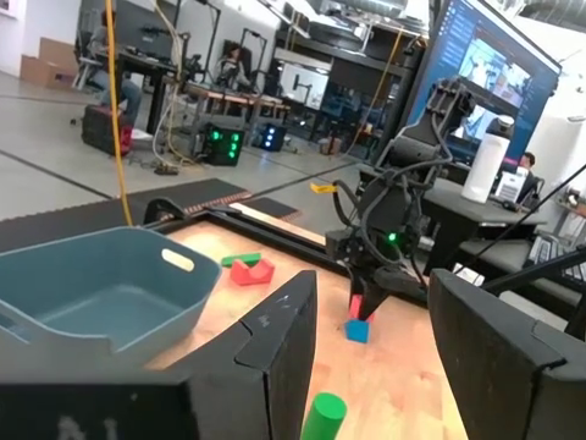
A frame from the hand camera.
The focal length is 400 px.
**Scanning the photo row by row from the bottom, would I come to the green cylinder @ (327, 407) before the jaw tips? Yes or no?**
Yes

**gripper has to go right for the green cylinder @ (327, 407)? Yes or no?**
No

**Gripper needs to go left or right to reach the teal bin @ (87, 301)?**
Left

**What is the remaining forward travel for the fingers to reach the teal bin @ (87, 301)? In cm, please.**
About 28.3cm

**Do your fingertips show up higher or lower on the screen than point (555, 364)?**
Higher

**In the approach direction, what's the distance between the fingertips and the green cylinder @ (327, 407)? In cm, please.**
About 15.6cm

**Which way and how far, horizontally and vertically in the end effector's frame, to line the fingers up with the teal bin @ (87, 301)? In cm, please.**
Left 28.4cm, down 17.4cm

